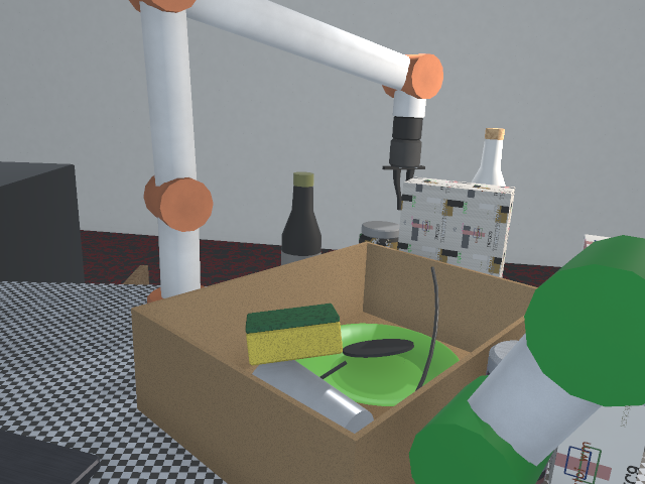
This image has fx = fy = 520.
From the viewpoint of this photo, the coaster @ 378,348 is 65.9 cm away.
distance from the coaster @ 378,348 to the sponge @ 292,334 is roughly 19.0 cm
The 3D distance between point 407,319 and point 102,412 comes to 43.9 cm.
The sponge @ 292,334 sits 50.5 cm from the camera.
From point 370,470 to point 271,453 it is 8.7 cm.
